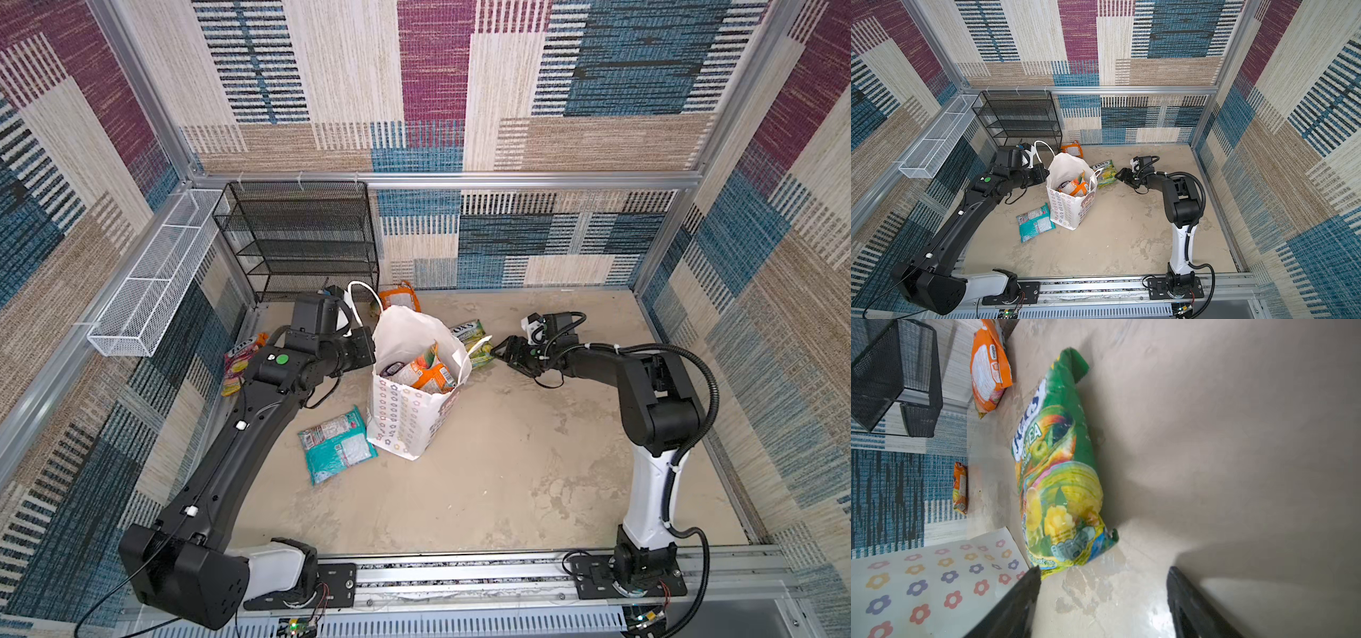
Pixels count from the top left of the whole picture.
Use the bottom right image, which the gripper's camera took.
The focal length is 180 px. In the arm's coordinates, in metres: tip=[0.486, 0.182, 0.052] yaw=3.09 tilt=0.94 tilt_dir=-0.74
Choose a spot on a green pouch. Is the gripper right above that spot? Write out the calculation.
Green pouch: pixel (1061, 473)
Going straight down, the gripper lands at: (1134, 562)
Gap right in the image ≈ -0.027 m
Gap up in the image ≈ 0.054 m
Image right, in the arm's axes = (cos(yaw), sin(yaw)) = (cos(3.09), sin(3.09)) = (-0.999, 0.052)
Image up, in the arm's axes = (-sin(yaw), cos(yaw)) = (-0.052, -0.999)
Move = gap right · image right + gap up · image up = -0.027 · (-0.999, 0.052) + 0.054 · (-0.052, -0.999) = (0.024, -0.055) m
Target = tip + move = (0.486, 0.182) + (0.024, -0.055) = (0.510, 0.127) m
Length of the move = √(0.024² + (-0.055)²) = 0.060 m
Lined up (within 0.02 m)? 0.060 ≥ 0.02, so no
